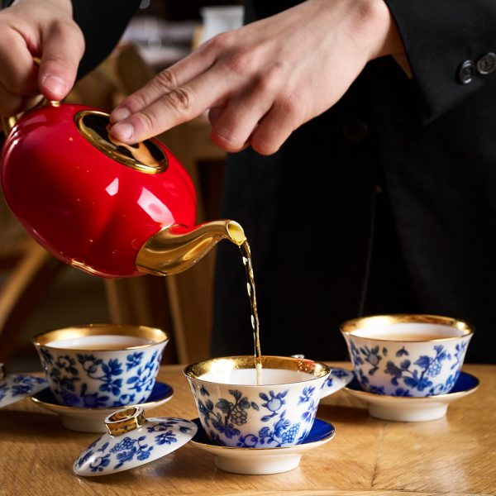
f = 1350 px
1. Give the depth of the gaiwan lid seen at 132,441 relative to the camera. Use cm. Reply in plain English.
Around 94.6 cm.
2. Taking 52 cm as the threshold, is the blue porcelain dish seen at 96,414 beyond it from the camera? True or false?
true
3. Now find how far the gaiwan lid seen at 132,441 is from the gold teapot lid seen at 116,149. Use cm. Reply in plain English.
Around 22.1 cm, point to point.
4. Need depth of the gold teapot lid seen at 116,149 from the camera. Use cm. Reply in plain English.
Roughly 101.5 cm from the viewpoint.
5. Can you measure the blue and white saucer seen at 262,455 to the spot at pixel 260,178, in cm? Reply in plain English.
It's about 51.2 cm.
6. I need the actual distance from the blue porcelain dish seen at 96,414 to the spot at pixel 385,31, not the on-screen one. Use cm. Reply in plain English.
My estimate is 38.6 cm.
